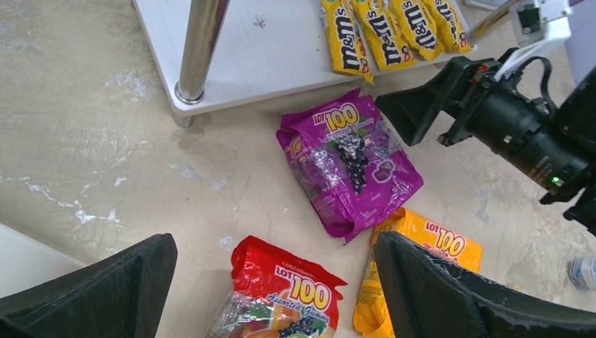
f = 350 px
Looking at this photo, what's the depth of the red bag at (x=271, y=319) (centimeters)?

Close to 30.8cm.

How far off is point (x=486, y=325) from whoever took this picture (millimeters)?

Its depth is about 68mm.

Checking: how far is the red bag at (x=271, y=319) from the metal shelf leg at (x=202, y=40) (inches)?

They're about 9.6in apart.

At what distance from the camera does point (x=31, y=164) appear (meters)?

I'd estimate 0.343m.

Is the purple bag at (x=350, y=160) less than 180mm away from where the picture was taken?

Nope.

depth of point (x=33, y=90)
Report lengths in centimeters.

Maybe 36.3cm.

